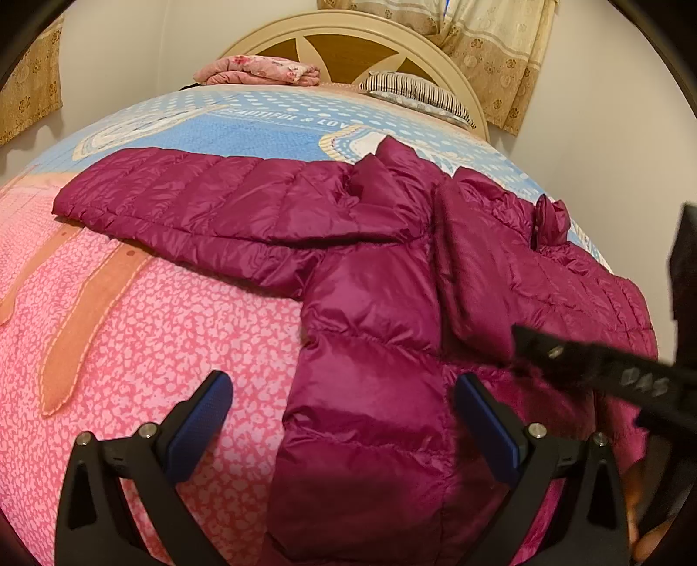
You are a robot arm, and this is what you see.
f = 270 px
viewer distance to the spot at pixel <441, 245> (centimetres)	14.6
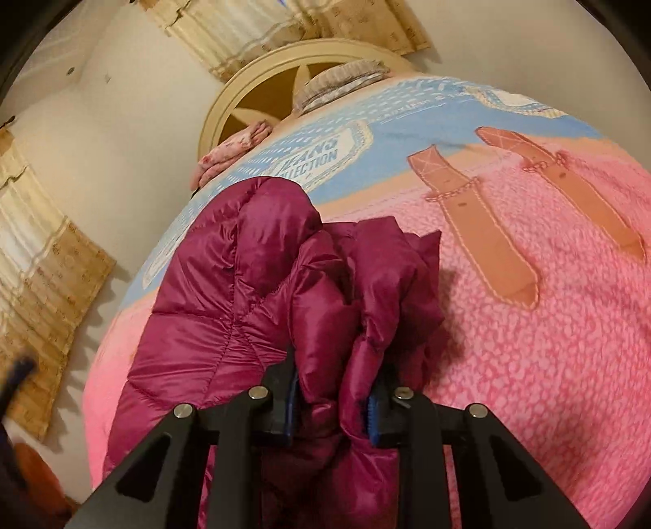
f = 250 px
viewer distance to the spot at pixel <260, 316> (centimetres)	12.5
